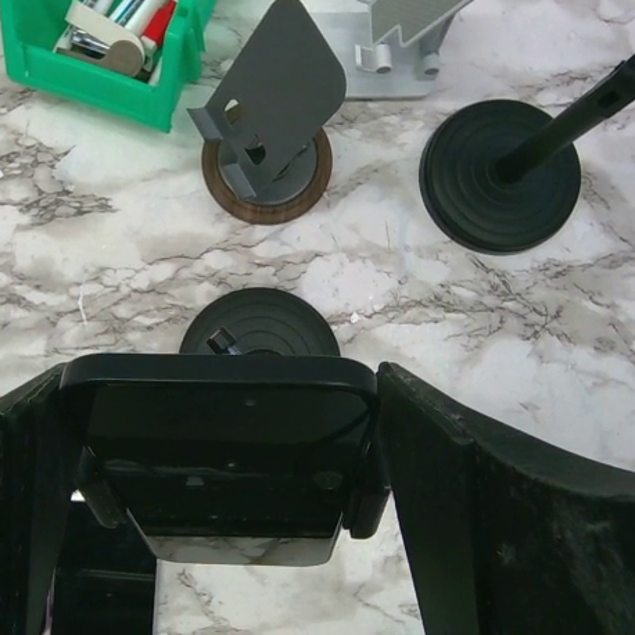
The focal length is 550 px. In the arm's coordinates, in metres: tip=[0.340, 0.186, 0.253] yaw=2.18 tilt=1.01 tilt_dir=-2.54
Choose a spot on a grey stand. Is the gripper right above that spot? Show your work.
Grey stand: at (416, 7)
Going straight down, the gripper lands at: (228, 377)
Offset right in the picture ≈ 0.109 m
Offset up in the picture ≈ 0.220 m
Picture right, in the arm's axes = (cos(yaw), sin(yaw)) = (cos(2.18), sin(2.18)) = (-0.572, 0.820)
Picture up, in the arm's axes = (-sin(yaw), cos(yaw)) = (-0.820, -0.572)
Move = offset right × picture right + offset up × picture up = 0.109 × (-0.572, 0.820) + 0.220 × (-0.820, -0.572) = (-0.243, -0.036) m
Target = tip + move = (0.340, 0.186) + (-0.243, -0.036) = (0.097, 0.150) m
Length of the move = √((-0.243)² + (-0.036)²) = 0.246 m
Lined up (within 0.02 m)? 0.246 ≥ 0.02, so no
